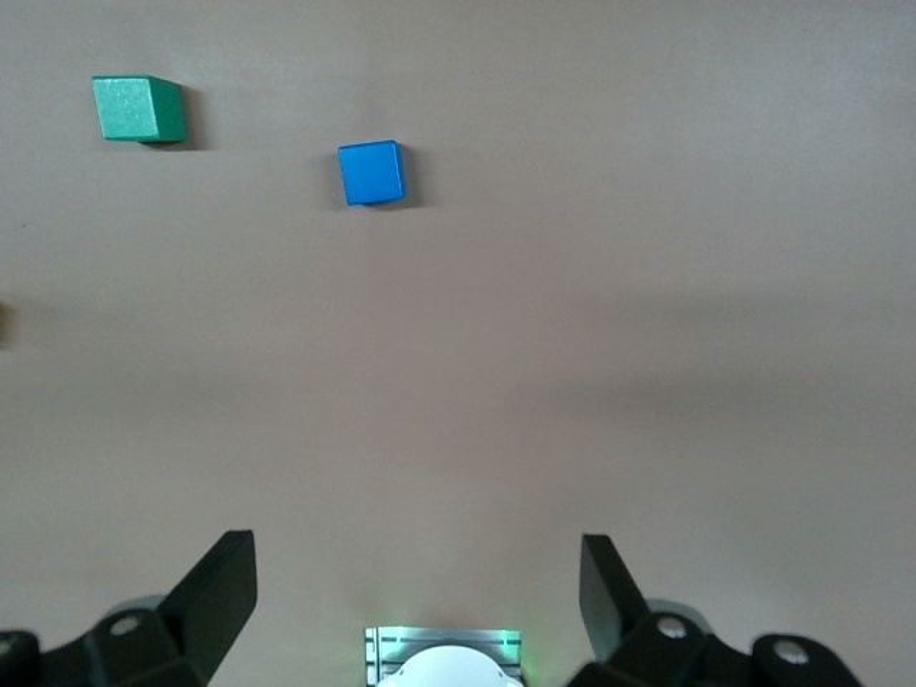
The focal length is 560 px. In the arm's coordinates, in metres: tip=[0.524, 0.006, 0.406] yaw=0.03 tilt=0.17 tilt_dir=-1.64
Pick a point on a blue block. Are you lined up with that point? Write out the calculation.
Blue block: pixel (369, 165)
Where the gripper would land: (453, 292)
Gap right in the image ≈ -0.068 m
Gap up in the image ≈ 0.121 m
Image right, in the arm's axes = (cos(yaw), sin(yaw)) = (cos(0.03), sin(0.03)) = (1.000, 0.030)
Image up, in the arm's axes = (-sin(yaw), cos(yaw)) = (-0.030, 1.000)
Move = gap right × image right + gap up × image up = -0.068 × (1.000, 0.030) + 0.121 × (-0.030, 1.000) = (-0.072, 0.119) m
New position = tip + move = (0.524, 0.006) + (-0.072, 0.119) = (0.452, 0.125) m
Distance to move = √((-0.072)² + 0.119²) = 0.139 m
Lined up (within 0.02 m)? 0.139 ≥ 0.02, so no
